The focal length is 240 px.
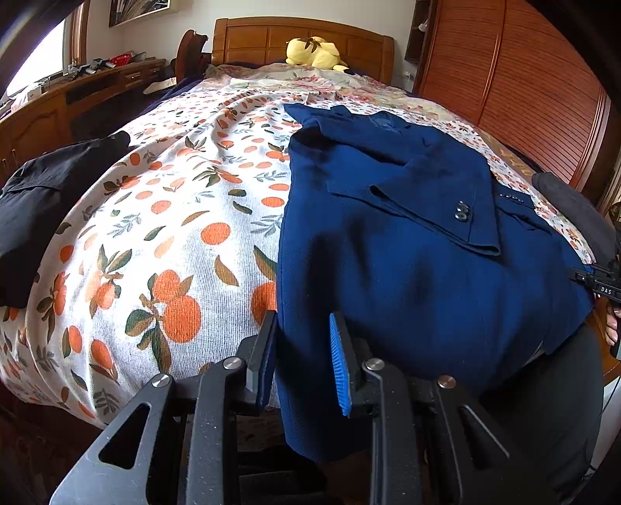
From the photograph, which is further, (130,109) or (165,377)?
(130,109)

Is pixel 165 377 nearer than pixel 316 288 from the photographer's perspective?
Yes

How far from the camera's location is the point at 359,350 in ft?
0.28

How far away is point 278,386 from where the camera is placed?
0.10 metres

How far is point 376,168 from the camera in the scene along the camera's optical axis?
0.864 ft

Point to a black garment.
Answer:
(43,198)

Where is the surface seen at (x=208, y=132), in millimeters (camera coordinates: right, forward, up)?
(-147, 307, 197)

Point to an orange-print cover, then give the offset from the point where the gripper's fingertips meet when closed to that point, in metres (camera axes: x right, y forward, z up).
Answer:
(175, 233), offset (-0.091, 0.020, 0.054)

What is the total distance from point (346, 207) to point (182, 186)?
16.2cm

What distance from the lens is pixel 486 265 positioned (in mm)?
155

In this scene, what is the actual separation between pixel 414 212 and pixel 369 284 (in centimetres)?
10.0

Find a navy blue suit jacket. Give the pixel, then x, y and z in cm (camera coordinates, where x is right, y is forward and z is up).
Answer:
[408,241], at (7.6, 16.5, 1.5)

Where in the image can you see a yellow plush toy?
(314, 53)

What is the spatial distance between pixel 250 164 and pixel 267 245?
166mm

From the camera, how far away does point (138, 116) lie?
1.669 ft

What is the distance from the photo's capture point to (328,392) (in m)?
0.10

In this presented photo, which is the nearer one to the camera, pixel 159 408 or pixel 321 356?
pixel 159 408

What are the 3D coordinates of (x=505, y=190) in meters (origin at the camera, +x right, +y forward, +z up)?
(0.395, 0.333, 0.139)

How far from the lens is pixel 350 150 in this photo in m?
0.29

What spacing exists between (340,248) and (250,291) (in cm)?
5.7

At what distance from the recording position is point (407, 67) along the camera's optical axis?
1469mm
